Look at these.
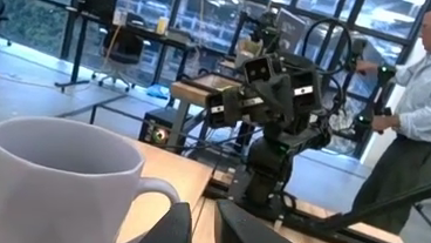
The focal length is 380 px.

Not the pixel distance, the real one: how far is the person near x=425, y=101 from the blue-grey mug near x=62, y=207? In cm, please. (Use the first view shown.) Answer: Around 210.0 cm.
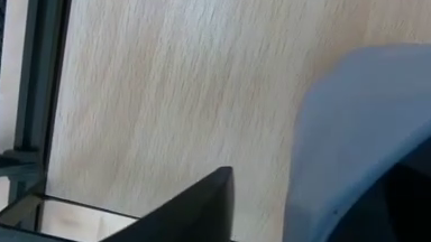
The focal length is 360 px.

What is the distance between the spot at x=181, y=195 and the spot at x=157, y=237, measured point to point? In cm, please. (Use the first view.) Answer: Around 38.6 cm.
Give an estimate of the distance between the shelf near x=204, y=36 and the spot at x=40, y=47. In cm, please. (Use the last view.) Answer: Around 18.9 cm.
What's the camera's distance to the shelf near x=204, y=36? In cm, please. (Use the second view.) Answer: Around 15.7 cm.
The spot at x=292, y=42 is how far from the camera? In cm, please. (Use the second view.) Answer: Around 15.0 cm.
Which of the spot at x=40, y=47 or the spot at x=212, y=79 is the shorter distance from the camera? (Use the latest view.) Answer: The spot at x=212, y=79.
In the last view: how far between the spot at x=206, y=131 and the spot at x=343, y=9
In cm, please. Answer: Around 8.0 cm.
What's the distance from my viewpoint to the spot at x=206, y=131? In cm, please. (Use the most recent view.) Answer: Around 16.9 cm.
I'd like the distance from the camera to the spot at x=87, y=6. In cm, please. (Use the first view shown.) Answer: Around 469.2 cm.
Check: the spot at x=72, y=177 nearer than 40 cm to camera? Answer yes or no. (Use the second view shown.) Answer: Yes.
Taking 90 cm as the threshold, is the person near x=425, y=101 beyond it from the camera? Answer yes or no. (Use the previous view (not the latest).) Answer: Yes.
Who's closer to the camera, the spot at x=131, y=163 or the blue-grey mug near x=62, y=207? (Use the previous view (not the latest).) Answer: The blue-grey mug near x=62, y=207.
